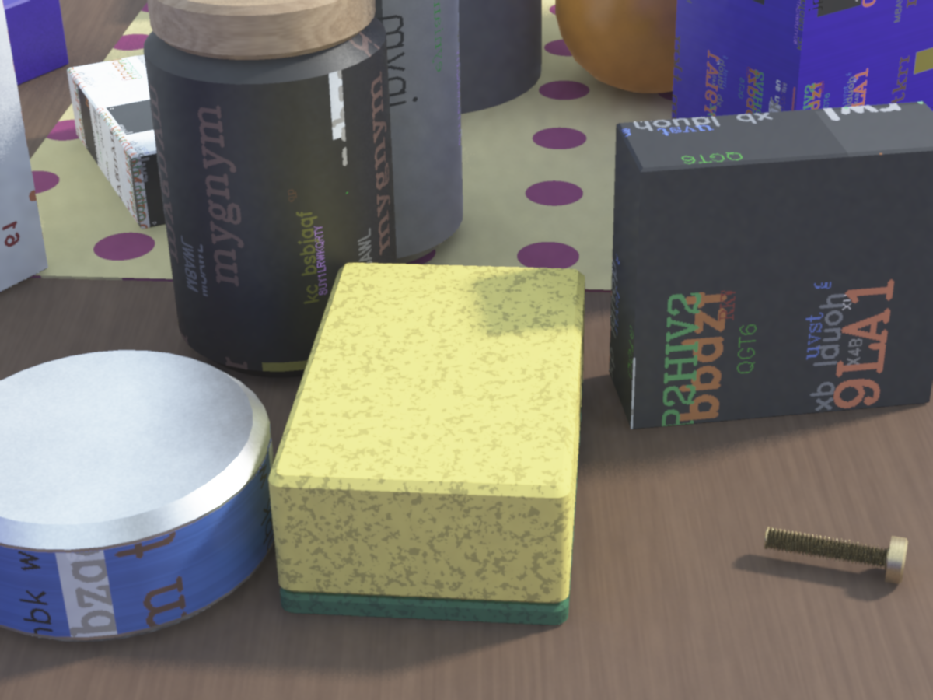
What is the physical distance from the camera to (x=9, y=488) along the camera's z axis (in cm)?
39.0

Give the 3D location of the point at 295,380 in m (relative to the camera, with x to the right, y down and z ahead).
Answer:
(-0.051, 0.009, 0.494)

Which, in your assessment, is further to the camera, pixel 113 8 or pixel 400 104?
pixel 113 8

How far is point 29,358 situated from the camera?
0.51 metres

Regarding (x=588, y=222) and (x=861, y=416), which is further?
(x=588, y=222)

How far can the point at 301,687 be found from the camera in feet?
1.25

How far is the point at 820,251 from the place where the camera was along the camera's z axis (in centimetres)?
44.5

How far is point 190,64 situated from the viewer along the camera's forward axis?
0.45 metres

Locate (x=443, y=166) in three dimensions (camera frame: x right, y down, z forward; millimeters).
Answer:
(-8, -60, 541)

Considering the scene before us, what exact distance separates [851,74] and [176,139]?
0.21m

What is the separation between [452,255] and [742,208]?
14.6cm

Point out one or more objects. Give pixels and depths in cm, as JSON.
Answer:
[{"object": "bolt", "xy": [842, 551], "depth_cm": 40.8}, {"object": "box", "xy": [772, 264], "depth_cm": 44.5}]

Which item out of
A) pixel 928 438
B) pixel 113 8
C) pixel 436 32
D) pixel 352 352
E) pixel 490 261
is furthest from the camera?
pixel 113 8

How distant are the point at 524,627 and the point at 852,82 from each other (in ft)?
0.72

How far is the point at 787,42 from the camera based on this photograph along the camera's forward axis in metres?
0.50

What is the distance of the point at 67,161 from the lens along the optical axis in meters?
0.63

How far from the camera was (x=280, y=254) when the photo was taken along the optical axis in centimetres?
46.6

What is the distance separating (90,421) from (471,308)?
0.11 meters
